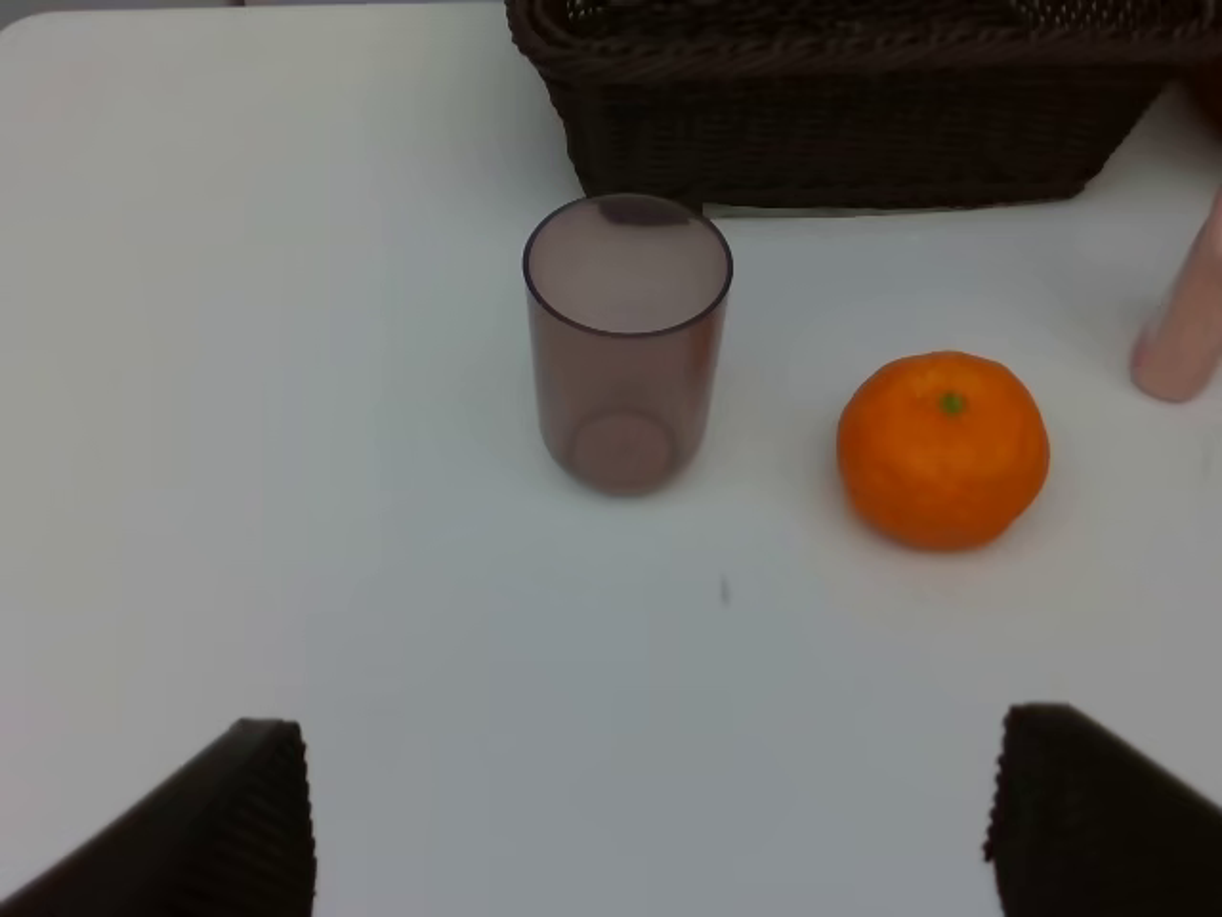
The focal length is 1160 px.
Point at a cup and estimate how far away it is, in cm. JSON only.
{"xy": [627, 344], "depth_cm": 36.8}
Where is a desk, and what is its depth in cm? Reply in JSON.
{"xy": [289, 480], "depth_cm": 44.4}
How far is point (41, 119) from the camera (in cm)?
56.3
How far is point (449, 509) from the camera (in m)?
0.439
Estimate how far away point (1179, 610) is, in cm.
41.9
